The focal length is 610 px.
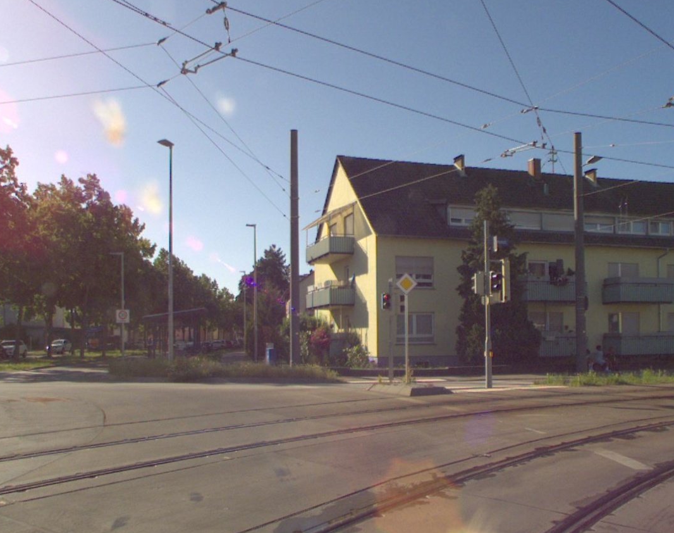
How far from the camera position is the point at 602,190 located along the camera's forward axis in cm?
3991

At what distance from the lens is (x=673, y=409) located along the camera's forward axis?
11.9m

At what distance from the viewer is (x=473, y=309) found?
1064 inches

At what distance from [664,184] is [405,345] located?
80.0ft

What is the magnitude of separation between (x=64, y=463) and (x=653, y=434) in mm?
8055

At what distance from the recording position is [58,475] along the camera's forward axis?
615cm

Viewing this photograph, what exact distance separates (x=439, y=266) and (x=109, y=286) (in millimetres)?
29897

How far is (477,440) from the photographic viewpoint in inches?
330

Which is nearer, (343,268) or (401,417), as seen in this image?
(401,417)

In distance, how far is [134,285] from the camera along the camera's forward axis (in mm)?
53159

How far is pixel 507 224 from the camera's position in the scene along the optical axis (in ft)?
90.6

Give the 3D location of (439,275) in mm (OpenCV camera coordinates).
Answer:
(5141, 495, 31290)

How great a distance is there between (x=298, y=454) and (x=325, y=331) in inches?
1000

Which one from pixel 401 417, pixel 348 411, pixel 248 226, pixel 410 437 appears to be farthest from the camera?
pixel 248 226

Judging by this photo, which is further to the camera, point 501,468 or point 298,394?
point 298,394

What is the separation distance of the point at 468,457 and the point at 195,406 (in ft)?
20.9

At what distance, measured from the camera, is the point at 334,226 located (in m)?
37.4

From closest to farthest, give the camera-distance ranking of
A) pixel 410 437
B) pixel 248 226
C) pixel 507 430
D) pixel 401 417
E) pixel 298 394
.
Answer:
pixel 410 437 < pixel 507 430 < pixel 401 417 < pixel 298 394 < pixel 248 226

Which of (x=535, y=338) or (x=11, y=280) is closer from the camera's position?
(x=535, y=338)

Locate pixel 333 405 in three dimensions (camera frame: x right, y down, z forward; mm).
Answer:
(-85, 2803, 12268)

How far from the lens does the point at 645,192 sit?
4111 cm

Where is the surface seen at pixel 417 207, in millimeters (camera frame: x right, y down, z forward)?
(4169, -2939, 32831)

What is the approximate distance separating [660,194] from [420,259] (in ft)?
66.7
